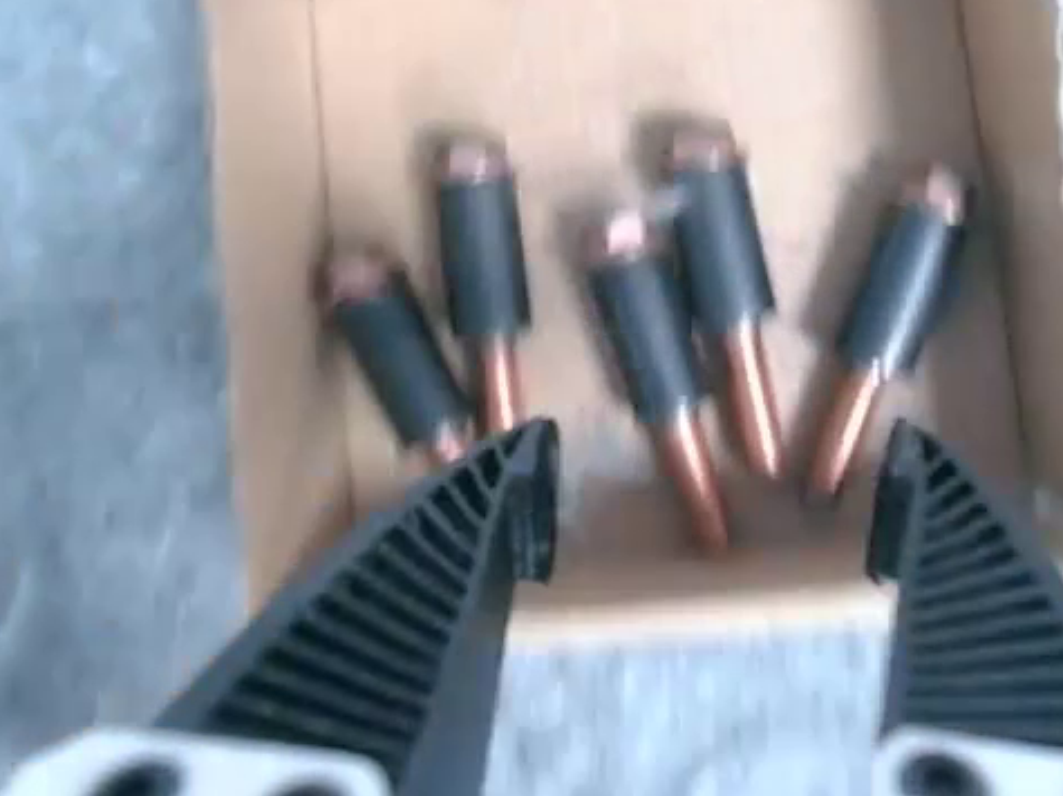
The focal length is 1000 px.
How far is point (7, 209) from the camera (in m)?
0.239
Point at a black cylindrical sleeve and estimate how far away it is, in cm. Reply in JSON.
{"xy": [636, 289], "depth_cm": 20.7}
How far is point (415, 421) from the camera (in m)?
0.209
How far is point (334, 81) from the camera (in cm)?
23.4
